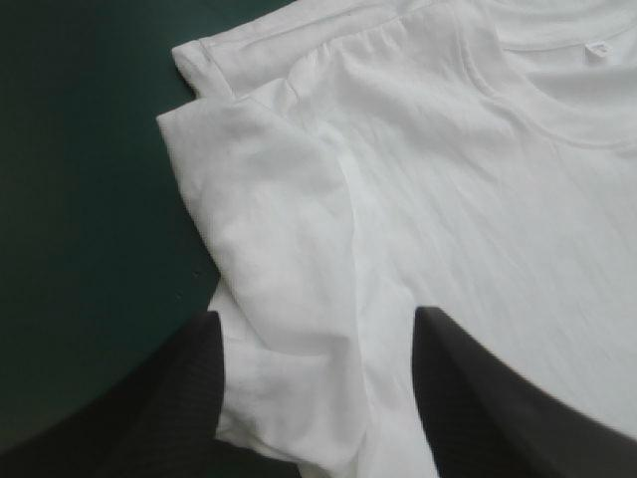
the spot at <468, 53> distance to camera - 30.0 centimetres
depth of the spot at <19, 181> - 25.7 centimetres
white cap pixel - white cap not visible
closest to lens, the spot at <474, 147> or the T-shirt @ <299, 230> - the T-shirt @ <299, 230>
